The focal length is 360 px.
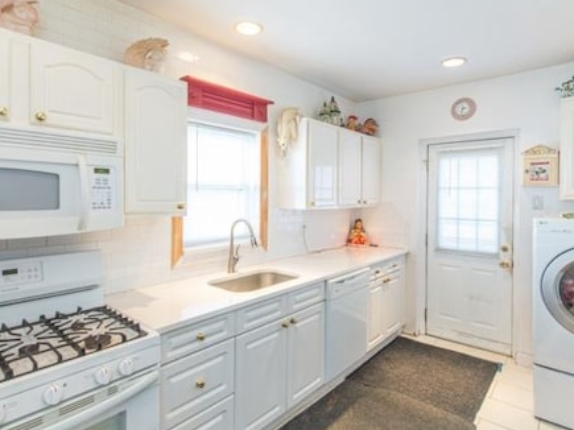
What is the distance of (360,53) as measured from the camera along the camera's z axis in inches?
106

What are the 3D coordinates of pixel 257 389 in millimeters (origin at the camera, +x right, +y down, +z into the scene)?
(-166, 984, 2052)

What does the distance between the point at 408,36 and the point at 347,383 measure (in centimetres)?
257

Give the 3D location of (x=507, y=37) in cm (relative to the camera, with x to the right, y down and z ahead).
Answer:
(148, -120, 244)

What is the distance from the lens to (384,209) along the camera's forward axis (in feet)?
13.1

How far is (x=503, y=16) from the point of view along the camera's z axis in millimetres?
2152

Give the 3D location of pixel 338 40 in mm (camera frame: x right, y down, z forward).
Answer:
(352, -1205, 2475)

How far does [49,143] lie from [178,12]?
3.83ft

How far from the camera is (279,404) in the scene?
7.21 ft

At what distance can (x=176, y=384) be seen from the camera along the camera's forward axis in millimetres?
1634

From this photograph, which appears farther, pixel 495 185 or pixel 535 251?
pixel 495 185

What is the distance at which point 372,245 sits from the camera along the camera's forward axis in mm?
4035

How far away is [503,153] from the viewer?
332cm

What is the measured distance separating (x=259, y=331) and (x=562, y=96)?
287 centimetres

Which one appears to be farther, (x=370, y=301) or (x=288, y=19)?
(x=370, y=301)

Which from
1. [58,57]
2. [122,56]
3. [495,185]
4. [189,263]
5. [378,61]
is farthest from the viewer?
[495,185]

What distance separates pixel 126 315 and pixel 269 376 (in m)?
0.93

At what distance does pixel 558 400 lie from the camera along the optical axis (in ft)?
7.73

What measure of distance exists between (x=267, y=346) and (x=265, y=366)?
0.37ft

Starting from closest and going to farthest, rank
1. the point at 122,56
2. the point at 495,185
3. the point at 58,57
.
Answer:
the point at 58,57 < the point at 122,56 < the point at 495,185

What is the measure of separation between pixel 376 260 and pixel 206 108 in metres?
1.87

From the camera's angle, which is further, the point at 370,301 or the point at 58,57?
the point at 370,301

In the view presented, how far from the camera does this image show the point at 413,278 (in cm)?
380
